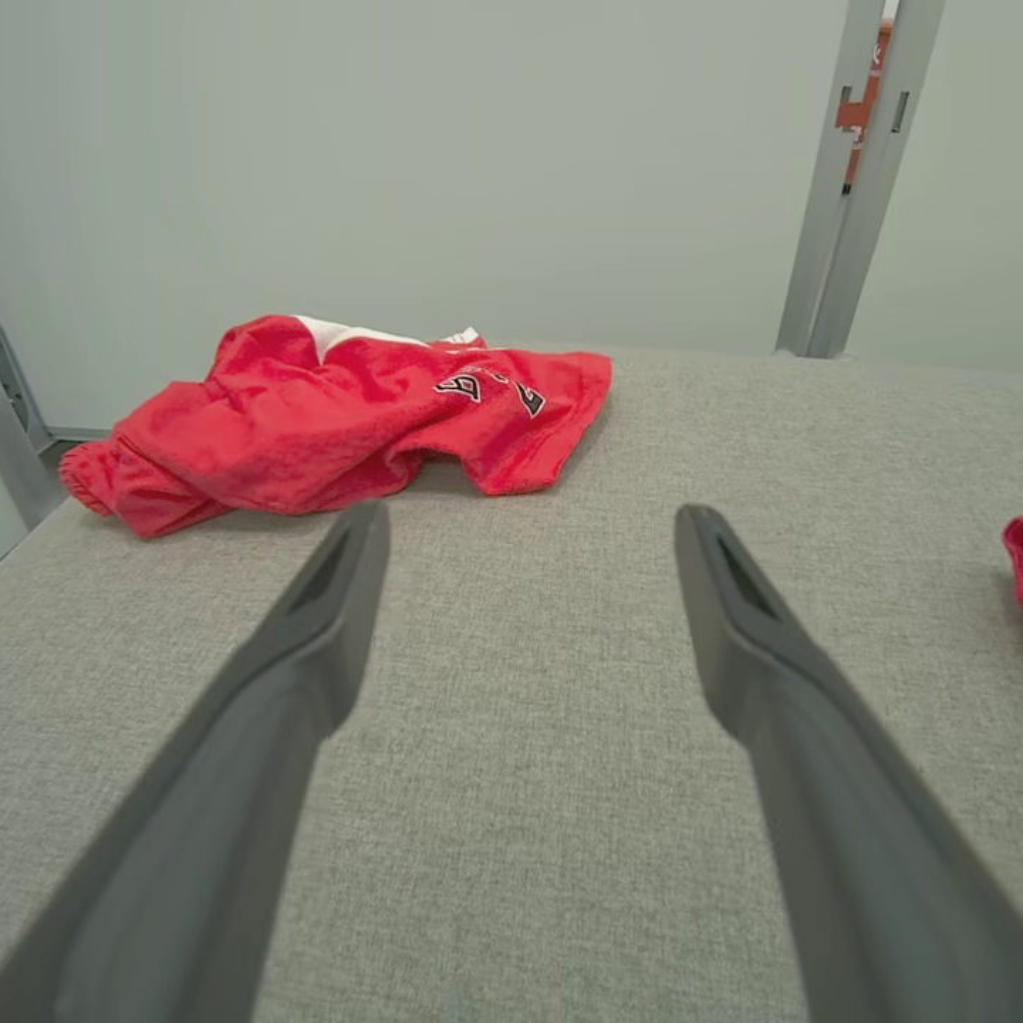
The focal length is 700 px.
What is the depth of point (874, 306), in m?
0.731
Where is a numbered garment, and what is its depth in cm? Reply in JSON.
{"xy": [311, 392], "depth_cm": 35.1}
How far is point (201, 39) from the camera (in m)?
0.661
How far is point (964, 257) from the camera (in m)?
0.691
